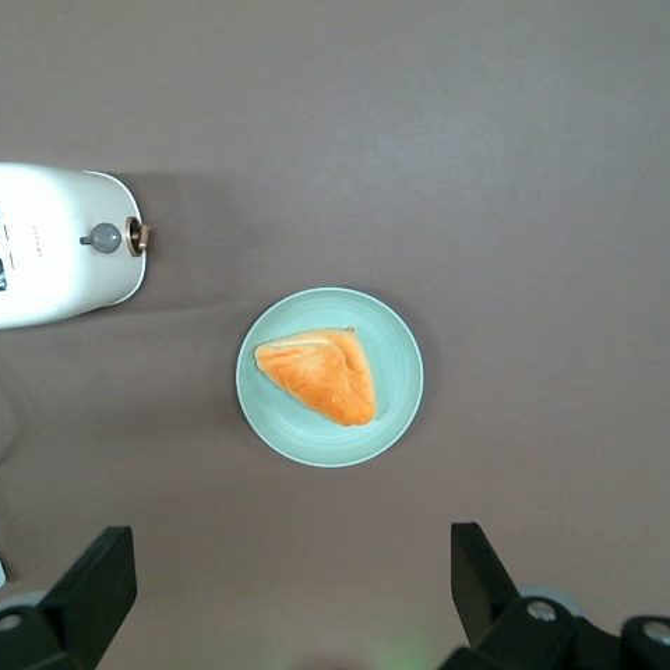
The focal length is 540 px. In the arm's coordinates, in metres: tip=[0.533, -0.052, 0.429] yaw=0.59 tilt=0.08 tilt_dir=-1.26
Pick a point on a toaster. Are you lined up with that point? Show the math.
Toaster: pixel (34, 250)
Where the gripper would land: (332, 304)
Offset right in the picture: about -0.223 m
Offset up in the picture: about 0.069 m
Picture right, in the arm's axes = (cos(yaw), sin(yaw)) = (cos(0.59), sin(0.59)) = (0.831, 0.556)
Picture up, in the arm's axes = (-sin(yaw), cos(yaw)) = (-0.556, 0.831)
Move = offset right * picture right + offset up * picture up = -0.223 * (0.831, 0.556) + 0.069 * (-0.556, 0.831) = (-0.224, -0.067) m
Goal = tip + move = (0.533, -0.052) + (-0.224, -0.067) = (0.309, -0.119) m
Distance to move = sqrt((-0.224)^2 + (-0.067)^2) = 0.234 m
Lined up (within 0.02 m)? 0.234 >= 0.02, so no
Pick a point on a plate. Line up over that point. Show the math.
Plate: pixel (395, 405)
Where the gripper would land: (332, 304)
Offset right in the picture: about 0.068 m
Offset up in the picture: about -0.113 m
Picture right, in the arm's axes = (cos(yaw), sin(yaw)) = (cos(0.59), sin(0.59)) = (0.831, 0.556)
Picture up, in the arm's axes = (-sin(yaw), cos(yaw)) = (-0.556, 0.831)
Move = offset right * picture right + offset up * picture up = 0.068 * (0.831, 0.556) + (-0.113) * (-0.556, 0.831) = (0.119, -0.056) m
Goal = tip + move = (0.533, -0.052) + (0.119, -0.056) = (0.652, -0.108) m
Distance to move = sqrt(0.119^2 + (-0.056)^2) = 0.132 m
Lined up before the move (within 0.02 m)? 0.132 >= 0.02, so no
